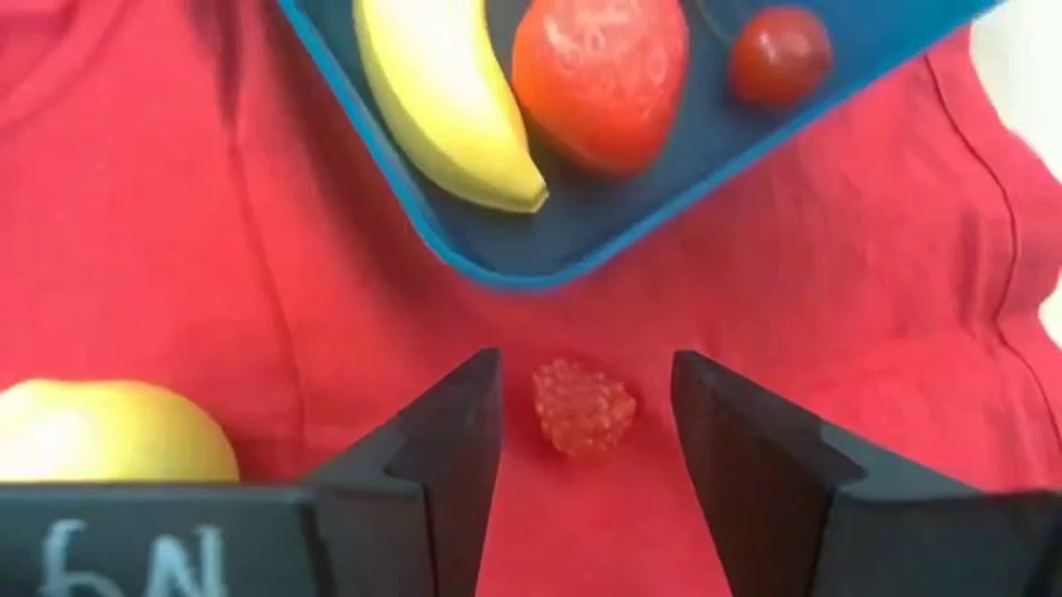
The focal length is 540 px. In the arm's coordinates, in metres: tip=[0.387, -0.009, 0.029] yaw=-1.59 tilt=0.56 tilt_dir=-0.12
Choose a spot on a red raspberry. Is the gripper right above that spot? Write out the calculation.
Red raspberry: at (583, 407)
Going straight down, the gripper lands at: (561, 390)
Error right in the picture ≈ 0.006 m
Error up in the picture ≈ -0.004 m
Picture right, in the arm's axes = (cos(yaw), sin(yaw)) = (cos(-1.59), sin(-1.59)) = (-0.019, -1.000)
Picture up, in the arm's axes = (-sin(yaw), cos(yaw)) = (1.000, -0.019)
Move = error right × picture right + error up × picture up = 0.006 × (-0.019, -1.000) + (-0.004) × (1.000, -0.019) = (-0.004, -0.006) m
Goal = tip + move = (0.387, -0.009) + (-0.004, -0.006) = (0.383, -0.015) m
Distance to move = √((-0.004)² + (-0.006)²) = 0.007 m
Lined up (within 0.02 m)? 0.007 < 0.02, so yes
